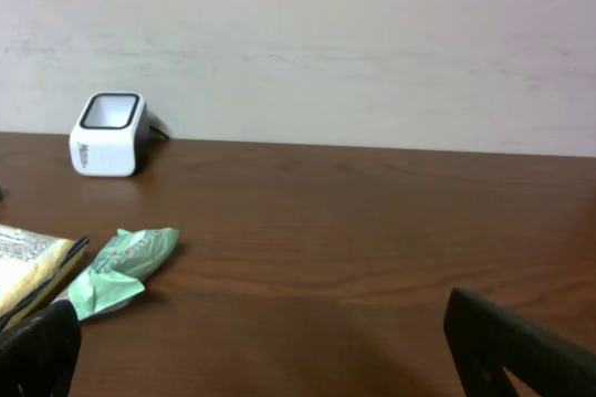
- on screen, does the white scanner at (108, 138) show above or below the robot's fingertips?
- The white scanner at (108, 138) appears above the robot's fingertips in the photo.
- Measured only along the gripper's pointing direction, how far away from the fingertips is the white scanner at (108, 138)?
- About 380 mm, forward only.
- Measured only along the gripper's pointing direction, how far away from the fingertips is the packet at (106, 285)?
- About 141 mm, forward only.
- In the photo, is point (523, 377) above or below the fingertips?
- In the photo, point (523, 377) is below the fingertips.
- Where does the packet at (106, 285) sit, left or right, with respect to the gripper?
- I'd say left.
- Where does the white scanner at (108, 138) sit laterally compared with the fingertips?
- From here, 191 mm to the left.
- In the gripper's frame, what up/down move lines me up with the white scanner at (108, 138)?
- Shift 52 mm down.
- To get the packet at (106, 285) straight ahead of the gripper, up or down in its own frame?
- It's down.
